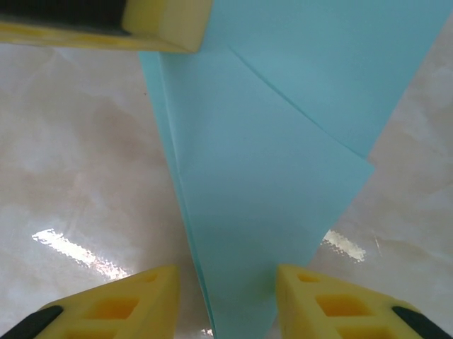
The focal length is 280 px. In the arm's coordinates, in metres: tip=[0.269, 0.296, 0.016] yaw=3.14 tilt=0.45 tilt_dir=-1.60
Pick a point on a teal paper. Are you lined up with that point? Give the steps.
Teal paper: at (265, 181)
Going straight down, the gripper lands at: (228, 269)
Gap right in the image: about 0.013 m
Gap up in the image: about 0.032 m
Image right, in the arm's axes = (cos(yaw), sin(yaw)) = (cos(3.14), sin(3.14)) = (-1.000, 0.002)
Image up, in the arm's axes = (-sin(yaw), cos(yaw)) = (-0.002, -1.000)
Move = gap right * image right + gap up * image up = 0.013 * (-1.000, 0.002) + 0.032 * (-0.002, -1.000) = (-0.013, -0.032) m
Goal = tip + move = (0.269, 0.296) + (-0.013, -0.032) = (0.256, 0.264) m
Length of the move = sqrt((-0.013)^2 + (-0.032)^2) = 0.035 m
Lined up (within 0.02 m)? 0.035 >= 0.02, so no
